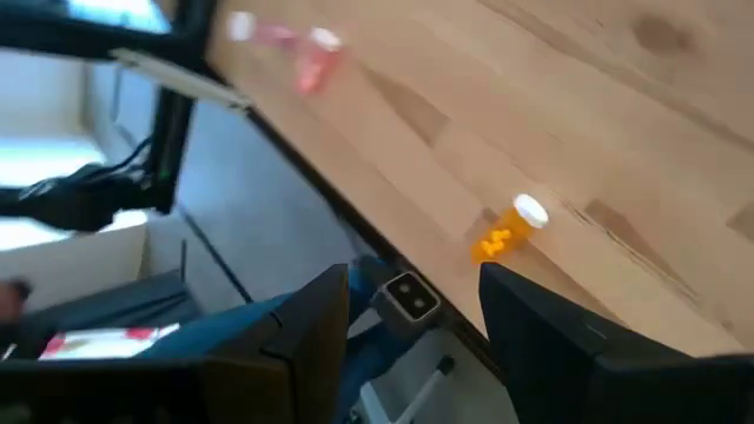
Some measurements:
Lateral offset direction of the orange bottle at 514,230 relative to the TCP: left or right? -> Right
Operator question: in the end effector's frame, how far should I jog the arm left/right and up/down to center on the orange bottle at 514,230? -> 8.9cm to the right, then 6.0cm down
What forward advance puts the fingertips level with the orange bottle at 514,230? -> 17.3cm
